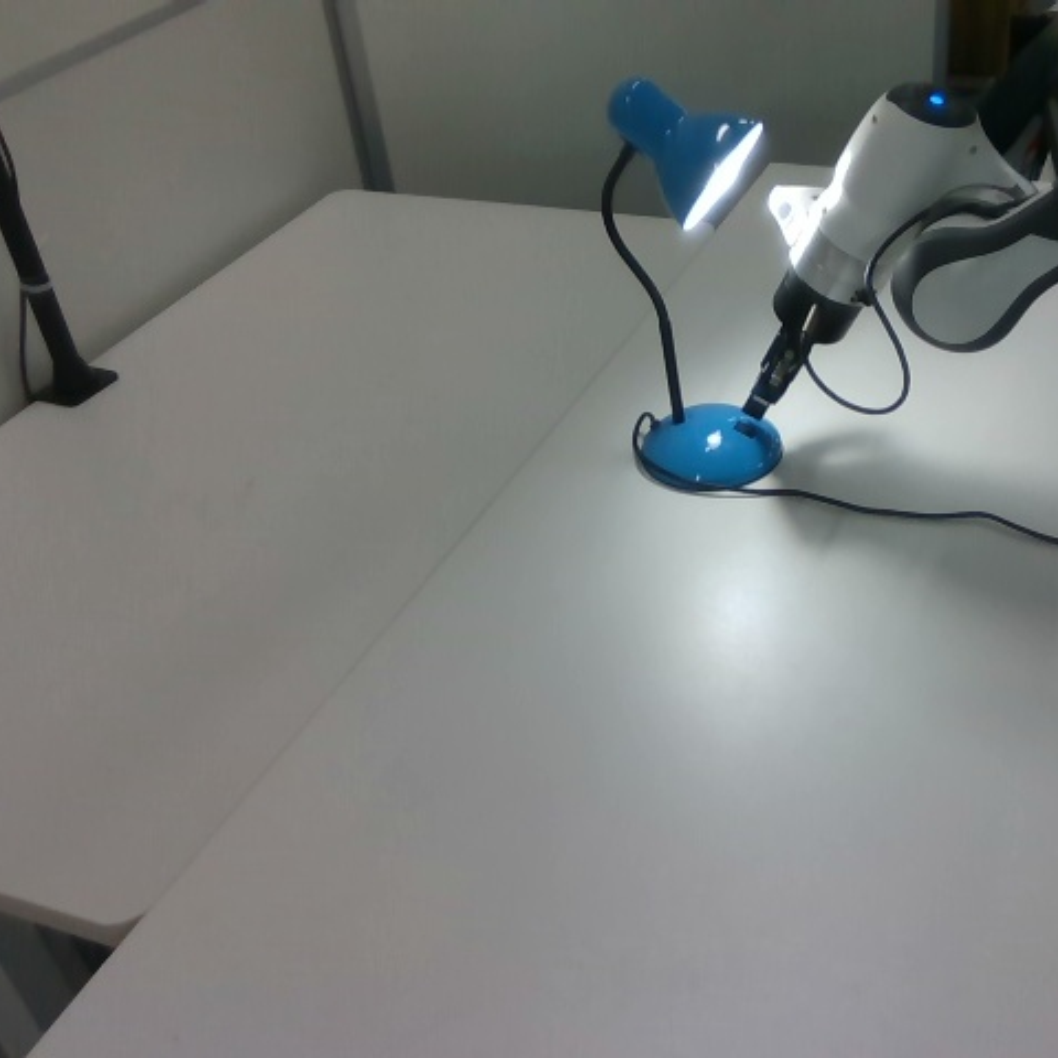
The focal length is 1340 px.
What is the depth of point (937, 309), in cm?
101.0
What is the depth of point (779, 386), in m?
1.193
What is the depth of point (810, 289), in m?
1.157
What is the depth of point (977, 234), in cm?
99.3
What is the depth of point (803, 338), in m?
1.180
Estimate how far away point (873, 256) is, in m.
1.105
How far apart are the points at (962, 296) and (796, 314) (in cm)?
20.1
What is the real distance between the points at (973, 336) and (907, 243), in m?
0.133
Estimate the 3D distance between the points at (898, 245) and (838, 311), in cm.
8.1
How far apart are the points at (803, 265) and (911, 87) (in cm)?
16.8
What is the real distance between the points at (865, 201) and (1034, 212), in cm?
15.5
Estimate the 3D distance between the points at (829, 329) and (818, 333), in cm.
1.0
